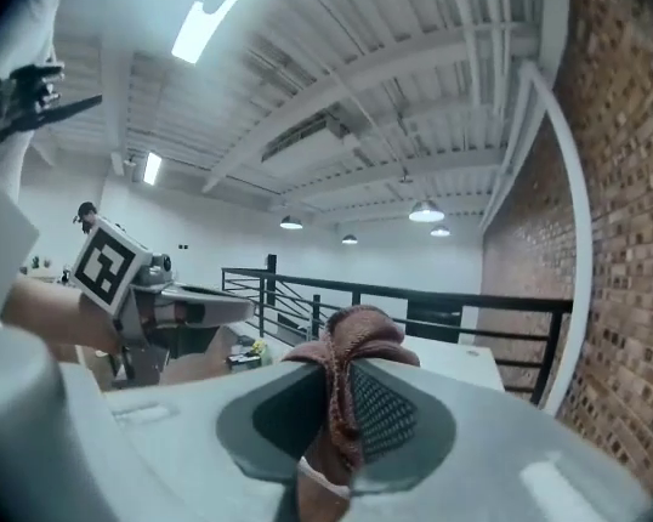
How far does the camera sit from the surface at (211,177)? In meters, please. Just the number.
3.343
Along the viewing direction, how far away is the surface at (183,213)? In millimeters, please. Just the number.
3574
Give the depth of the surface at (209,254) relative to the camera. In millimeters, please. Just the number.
4080
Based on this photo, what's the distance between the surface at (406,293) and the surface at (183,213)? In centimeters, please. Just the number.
468.1
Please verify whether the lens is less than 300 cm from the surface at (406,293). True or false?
True
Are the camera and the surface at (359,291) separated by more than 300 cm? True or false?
False
